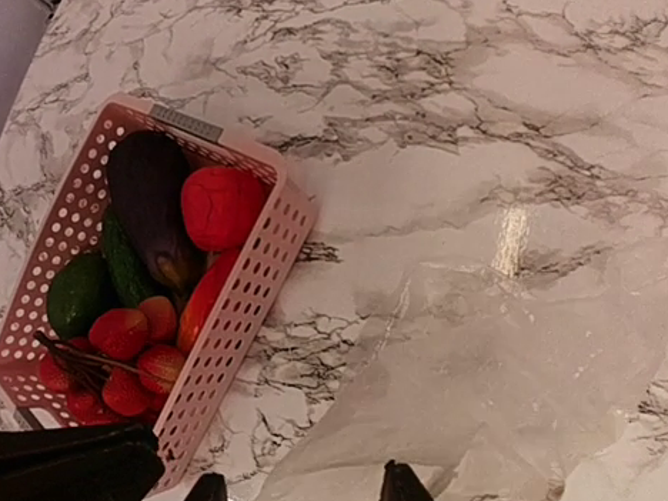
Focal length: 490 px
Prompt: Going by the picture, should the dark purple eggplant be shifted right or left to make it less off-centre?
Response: right

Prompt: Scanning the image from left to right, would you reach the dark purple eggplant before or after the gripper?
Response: before

